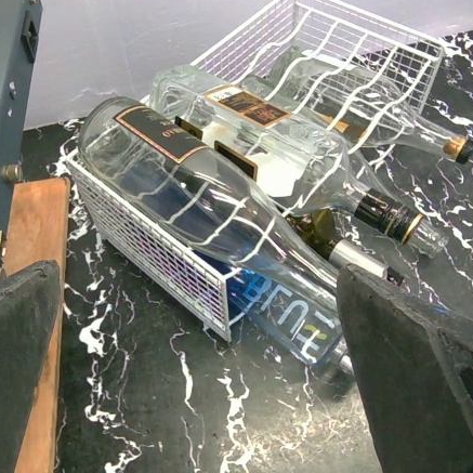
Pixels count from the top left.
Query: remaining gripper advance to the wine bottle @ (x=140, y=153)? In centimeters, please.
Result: Approximately 22.0 centimeters.
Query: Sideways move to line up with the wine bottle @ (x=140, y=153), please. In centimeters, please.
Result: Looks like 5.3 centimeters left.
